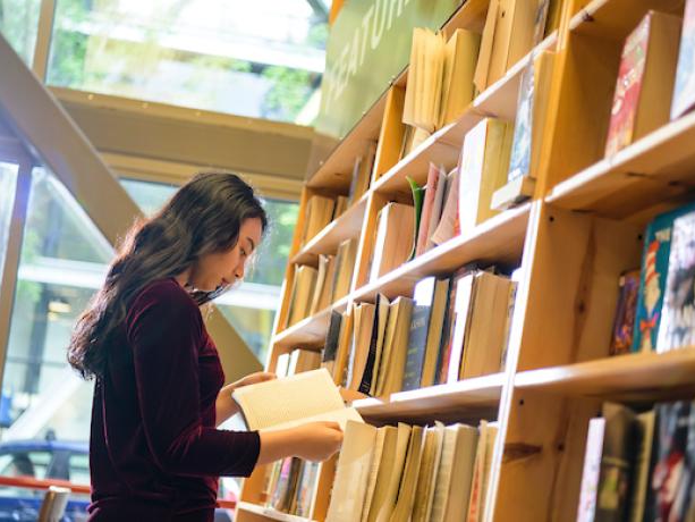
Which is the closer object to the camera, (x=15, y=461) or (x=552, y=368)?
(x=552, y=368)

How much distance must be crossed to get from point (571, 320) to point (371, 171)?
162cm

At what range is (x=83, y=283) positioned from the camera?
199 inches

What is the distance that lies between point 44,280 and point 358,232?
89.9 inches

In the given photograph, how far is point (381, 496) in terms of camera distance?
215cm

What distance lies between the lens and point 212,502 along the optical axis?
6.82 feet

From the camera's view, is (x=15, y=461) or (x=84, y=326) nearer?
(x=84, y=326)

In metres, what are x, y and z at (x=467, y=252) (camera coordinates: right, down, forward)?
(0.24, -0.02, 2.12)

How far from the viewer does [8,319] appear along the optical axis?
492 cm

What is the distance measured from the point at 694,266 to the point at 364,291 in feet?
4.84

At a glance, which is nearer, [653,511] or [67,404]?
[653,511]

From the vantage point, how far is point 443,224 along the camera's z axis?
2.25 m

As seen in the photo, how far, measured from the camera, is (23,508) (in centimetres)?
491

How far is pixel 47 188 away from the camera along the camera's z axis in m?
5.04

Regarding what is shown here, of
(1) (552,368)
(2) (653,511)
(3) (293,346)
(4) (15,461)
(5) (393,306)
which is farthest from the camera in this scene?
(4) (15,461)

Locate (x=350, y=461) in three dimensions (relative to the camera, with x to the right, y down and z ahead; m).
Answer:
(0.01, 0.41, 2.17)

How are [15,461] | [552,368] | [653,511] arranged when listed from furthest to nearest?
[15,461]
[552,368]
[653,511]

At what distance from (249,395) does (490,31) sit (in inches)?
36.2

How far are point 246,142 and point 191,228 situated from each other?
3095mm

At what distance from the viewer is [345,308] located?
9.76 ft

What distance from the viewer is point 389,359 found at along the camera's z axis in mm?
2443

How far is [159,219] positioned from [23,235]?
3.07m

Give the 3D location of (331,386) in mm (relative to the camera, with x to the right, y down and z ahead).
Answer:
(-35, 274, 2305)
